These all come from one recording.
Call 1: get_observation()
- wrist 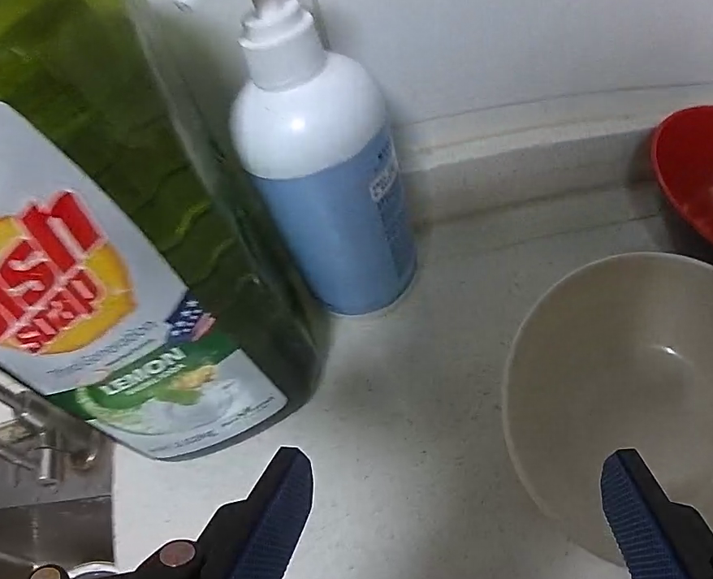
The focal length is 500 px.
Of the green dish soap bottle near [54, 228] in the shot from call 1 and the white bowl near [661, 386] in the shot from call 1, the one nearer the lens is the green dish soap bottle.
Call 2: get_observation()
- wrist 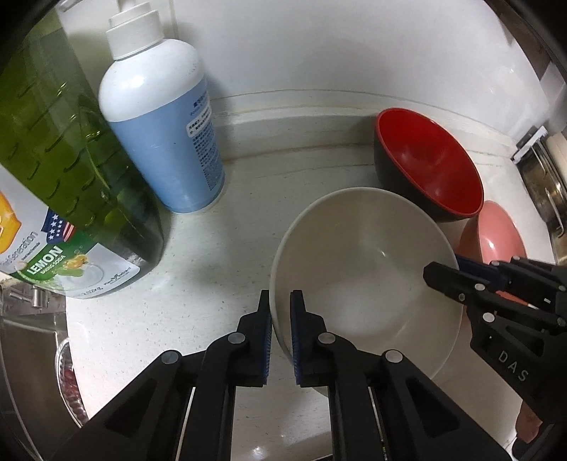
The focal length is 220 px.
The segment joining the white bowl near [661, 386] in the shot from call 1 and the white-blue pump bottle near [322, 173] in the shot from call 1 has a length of 174 mm.
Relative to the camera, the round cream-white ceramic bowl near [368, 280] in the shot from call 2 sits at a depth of 152 mm.
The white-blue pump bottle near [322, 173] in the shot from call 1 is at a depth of 168 mm.
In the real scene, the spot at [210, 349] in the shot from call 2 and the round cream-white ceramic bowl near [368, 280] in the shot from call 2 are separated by 124 mm, point to point.
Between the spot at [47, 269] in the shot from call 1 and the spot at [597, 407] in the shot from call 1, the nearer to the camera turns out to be the spot at [47, 269] in the shot from call 1.
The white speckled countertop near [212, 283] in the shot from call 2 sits 146 mm from the camera.
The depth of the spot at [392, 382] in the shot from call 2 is 53 mm.
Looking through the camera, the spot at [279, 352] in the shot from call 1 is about 200 mm away.
